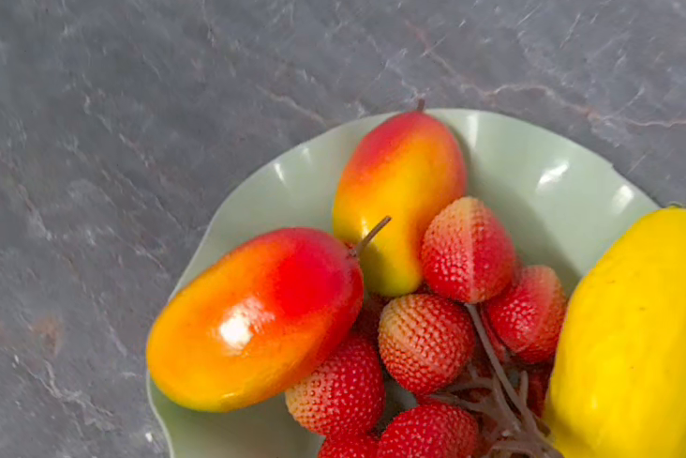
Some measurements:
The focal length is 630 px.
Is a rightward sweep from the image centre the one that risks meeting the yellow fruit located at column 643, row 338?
yes

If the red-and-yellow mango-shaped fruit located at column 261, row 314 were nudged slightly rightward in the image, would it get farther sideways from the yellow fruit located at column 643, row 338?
no

